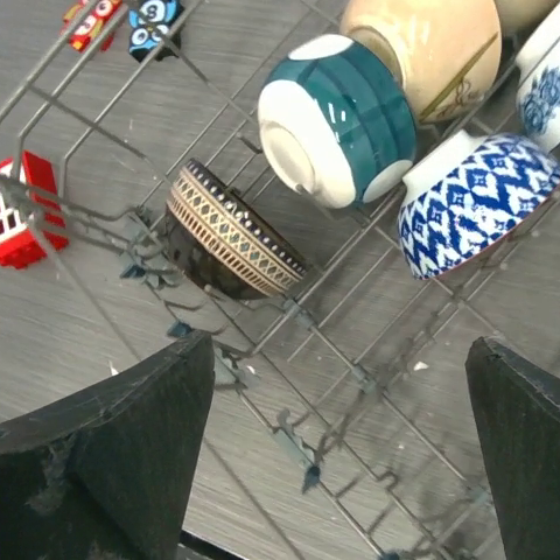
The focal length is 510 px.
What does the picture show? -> A gripper is above a wire dish rack holding several patterned bowls, with a few small colourful objects on the grey surface beside it.
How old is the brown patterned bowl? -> Can't tell its age.
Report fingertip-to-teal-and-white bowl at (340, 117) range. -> 7.3 inches
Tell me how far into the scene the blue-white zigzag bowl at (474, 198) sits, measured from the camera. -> 10.8 inches
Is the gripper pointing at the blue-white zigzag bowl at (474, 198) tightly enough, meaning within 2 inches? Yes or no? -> no
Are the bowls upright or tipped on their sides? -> The bowls are tipped on their sides in the rack.
